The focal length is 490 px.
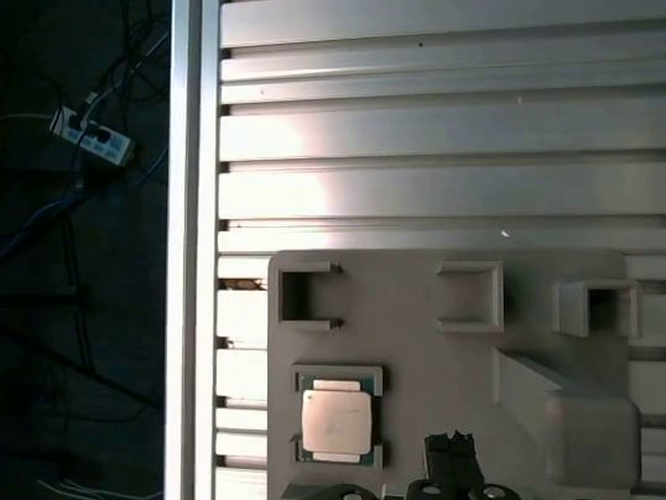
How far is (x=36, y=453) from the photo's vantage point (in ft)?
4.116

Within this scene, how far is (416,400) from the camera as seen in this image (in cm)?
29.9

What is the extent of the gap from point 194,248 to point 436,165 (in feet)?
0.555

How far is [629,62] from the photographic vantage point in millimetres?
304

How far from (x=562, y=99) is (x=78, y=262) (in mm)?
1251

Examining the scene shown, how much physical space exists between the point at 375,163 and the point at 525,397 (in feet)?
0.556

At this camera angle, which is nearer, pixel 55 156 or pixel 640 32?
pixel 640 32

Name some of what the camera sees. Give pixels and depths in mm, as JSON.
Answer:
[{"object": "cpu", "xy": [337, 420], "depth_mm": 289}]

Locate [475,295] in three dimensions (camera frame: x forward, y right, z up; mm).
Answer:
(298, 87, -28)

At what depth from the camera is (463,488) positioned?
117mm

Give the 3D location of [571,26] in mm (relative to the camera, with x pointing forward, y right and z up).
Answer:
(310, 147, 138)

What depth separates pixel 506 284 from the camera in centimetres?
29.8

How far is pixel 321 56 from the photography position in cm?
33.2

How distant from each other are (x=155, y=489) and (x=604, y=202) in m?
1.257

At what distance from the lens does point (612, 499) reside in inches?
11.11

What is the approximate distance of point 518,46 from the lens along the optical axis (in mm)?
314

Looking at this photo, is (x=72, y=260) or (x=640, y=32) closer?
(x=640, y=32)
